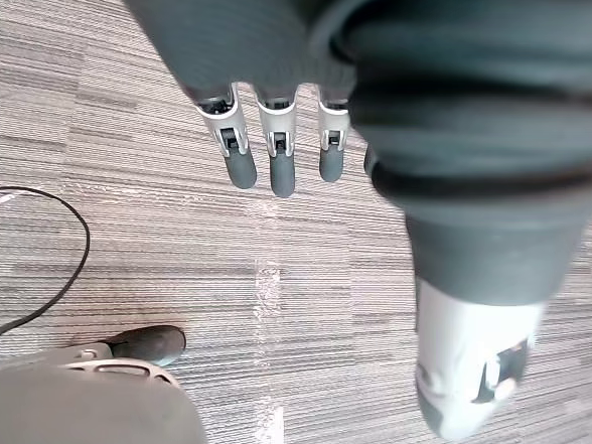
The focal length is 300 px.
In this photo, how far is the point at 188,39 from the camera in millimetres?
74

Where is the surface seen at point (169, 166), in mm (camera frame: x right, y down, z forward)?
(-237, -104, 575)

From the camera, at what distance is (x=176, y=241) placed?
0.551 metres

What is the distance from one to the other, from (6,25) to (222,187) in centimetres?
45.6

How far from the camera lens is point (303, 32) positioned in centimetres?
6.6

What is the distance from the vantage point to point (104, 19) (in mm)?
595

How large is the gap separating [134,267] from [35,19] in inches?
18.92

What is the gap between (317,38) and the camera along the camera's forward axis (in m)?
0.063

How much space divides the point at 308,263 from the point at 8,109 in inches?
22.94

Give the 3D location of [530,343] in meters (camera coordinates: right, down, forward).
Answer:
(0.052, 0.027, 0.067)

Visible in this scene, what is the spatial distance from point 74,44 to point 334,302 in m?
0.697

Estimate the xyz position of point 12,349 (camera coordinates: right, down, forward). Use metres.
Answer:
(-0.419, 0.189, 0.446)

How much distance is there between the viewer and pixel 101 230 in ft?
1.685

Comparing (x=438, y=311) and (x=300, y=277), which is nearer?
(x=438, y=311)

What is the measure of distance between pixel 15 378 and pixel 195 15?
0.225 meters

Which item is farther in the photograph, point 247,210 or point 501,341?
point 247,210

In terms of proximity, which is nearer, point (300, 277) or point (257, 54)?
point (257, 54)

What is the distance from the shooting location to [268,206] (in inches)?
24.78

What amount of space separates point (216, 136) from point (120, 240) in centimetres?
46.2

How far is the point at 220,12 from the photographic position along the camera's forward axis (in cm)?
6.5

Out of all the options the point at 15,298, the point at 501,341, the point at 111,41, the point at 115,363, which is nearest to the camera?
the point at 501,341

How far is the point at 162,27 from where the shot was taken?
71mm

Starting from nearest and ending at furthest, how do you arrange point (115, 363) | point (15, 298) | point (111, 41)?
point (115, 363) → point (15, 298) → point (111, 41)
